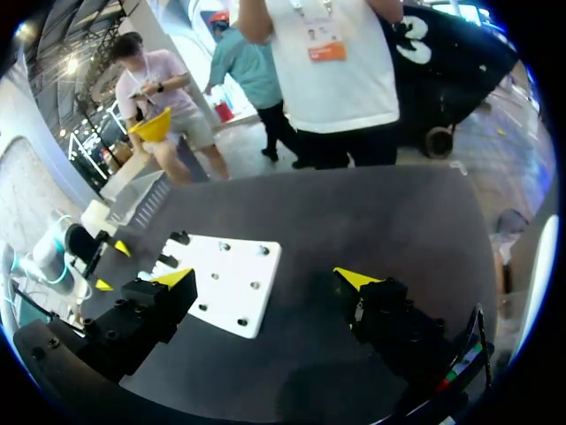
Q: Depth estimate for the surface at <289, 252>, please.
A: 11.5 inches
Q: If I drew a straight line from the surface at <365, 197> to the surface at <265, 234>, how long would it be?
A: 7.5 inches
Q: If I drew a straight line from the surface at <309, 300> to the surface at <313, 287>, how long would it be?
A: 0.8 inches
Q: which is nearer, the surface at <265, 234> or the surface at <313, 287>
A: the surface at <313, 287>
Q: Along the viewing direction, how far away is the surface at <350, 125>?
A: 18.2 inches
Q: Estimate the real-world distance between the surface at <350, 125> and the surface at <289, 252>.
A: 15.7 inches
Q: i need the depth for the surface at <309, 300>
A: 9.0 inches
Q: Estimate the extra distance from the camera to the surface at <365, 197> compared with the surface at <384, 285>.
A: 8.8 inches
